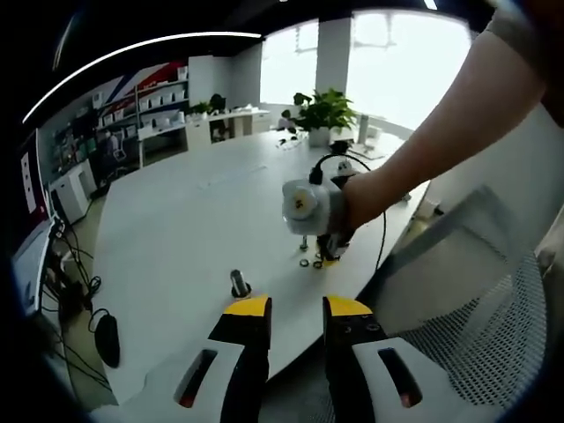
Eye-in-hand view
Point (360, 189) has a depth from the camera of 0.222 m.
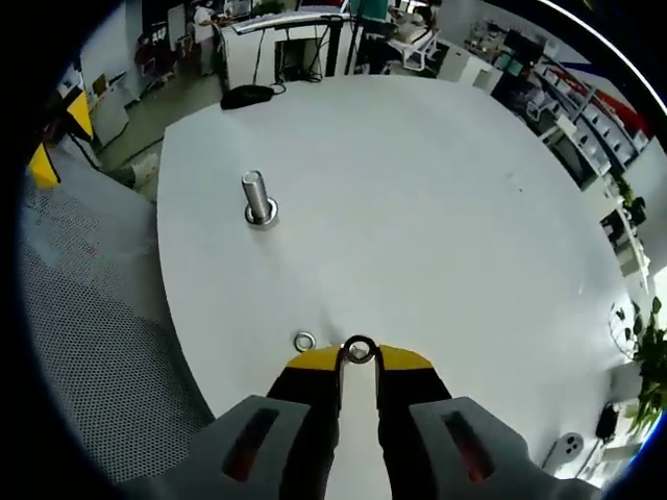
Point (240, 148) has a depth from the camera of 0.273 m.
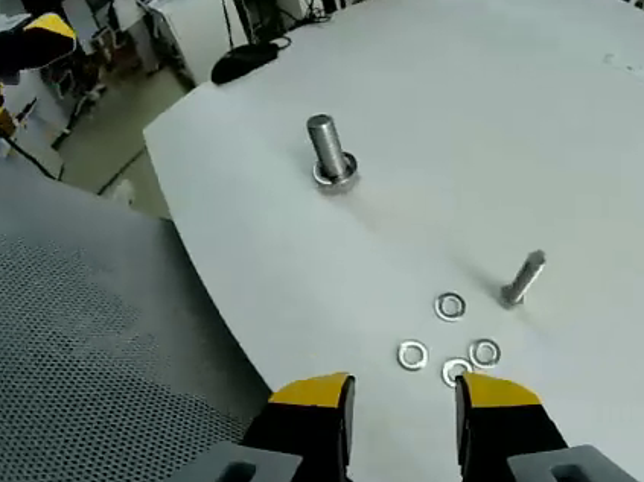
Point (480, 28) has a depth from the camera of 0.364 m.
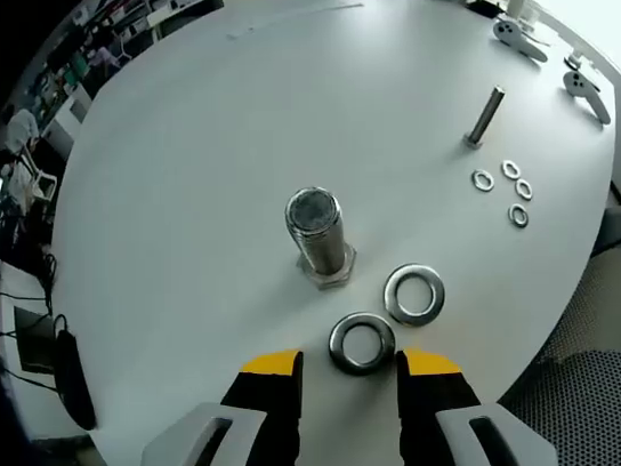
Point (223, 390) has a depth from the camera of 0.121 m.
